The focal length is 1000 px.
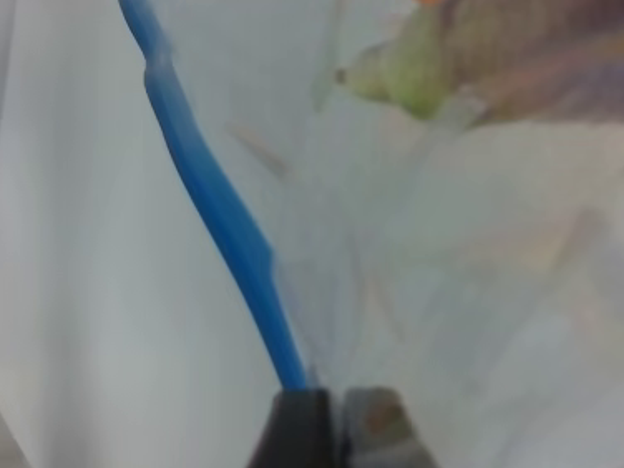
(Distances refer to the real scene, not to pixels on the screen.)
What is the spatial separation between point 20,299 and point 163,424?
0.868 ft

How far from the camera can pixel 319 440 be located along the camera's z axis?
10.2 cm

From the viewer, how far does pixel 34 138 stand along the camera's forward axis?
0.783 metres

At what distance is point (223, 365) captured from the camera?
1.734 ft

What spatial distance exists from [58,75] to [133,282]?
0.671 ft

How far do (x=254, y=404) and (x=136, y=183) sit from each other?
18.8 cm

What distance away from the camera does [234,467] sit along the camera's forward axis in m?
0.517

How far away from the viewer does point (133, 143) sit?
63.0cm

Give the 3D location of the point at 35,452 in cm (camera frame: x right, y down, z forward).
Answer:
(-20.8, 16.4, 75.9)

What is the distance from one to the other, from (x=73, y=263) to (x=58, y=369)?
0.080 metres

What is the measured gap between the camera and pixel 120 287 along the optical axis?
64.1cm

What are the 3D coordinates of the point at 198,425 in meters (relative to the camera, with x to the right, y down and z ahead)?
(-0.062, 0.105, 0.549)

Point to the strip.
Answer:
(209, 201)

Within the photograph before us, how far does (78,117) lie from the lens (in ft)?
2.314

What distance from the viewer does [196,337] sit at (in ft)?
1.816
